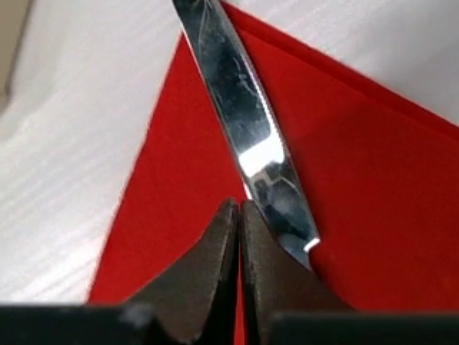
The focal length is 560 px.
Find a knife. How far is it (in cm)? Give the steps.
Pixel: (233, 98)
Opposite edges: (209, 94), (256, 75)
Size in pixels = sqrt((256 - 209)**2 + (94 - 75)**2) = 51 px
Actual size ~ 1.6 cm
Distance from the camera = focal length * actual size / size in pixels = 560 * 1.6 / 51 = 17.6 cm
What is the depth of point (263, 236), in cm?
11.7
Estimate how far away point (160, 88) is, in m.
0.180
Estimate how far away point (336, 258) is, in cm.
17.3
